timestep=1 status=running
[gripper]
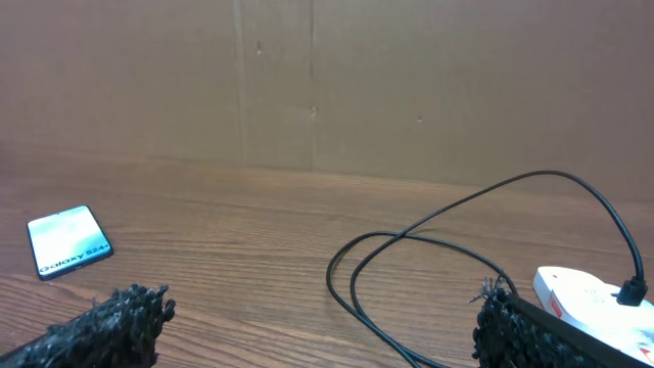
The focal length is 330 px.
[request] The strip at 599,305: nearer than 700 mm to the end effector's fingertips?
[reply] Yes
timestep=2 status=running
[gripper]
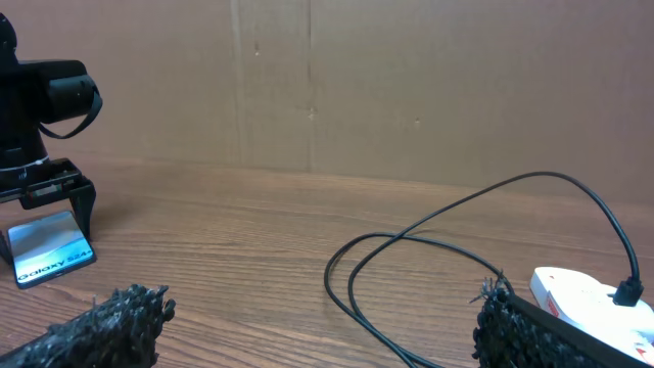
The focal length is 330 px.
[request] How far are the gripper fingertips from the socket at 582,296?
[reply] About 298 mm
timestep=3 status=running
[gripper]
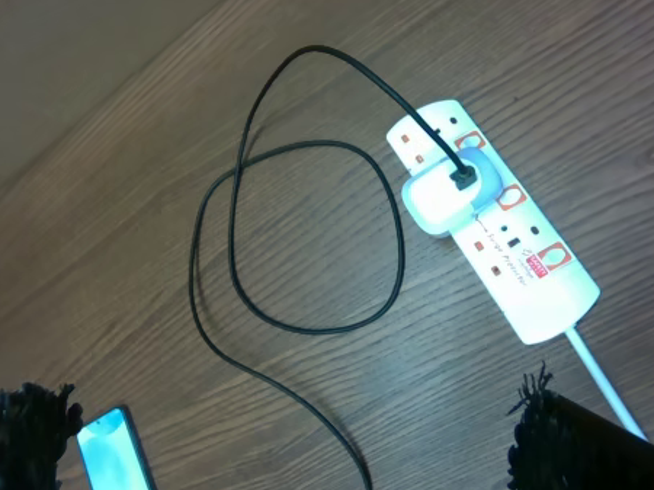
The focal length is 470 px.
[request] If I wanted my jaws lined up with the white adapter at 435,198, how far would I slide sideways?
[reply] Right by 102 mm
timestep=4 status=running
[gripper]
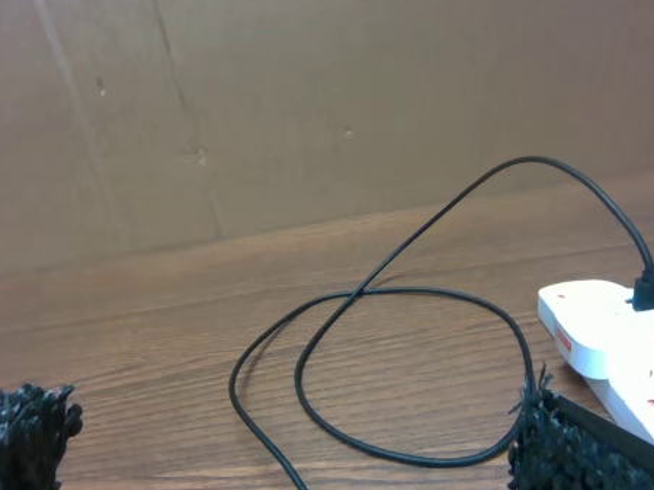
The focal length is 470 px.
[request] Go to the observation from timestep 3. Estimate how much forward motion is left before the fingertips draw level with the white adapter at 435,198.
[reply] About 264 mm
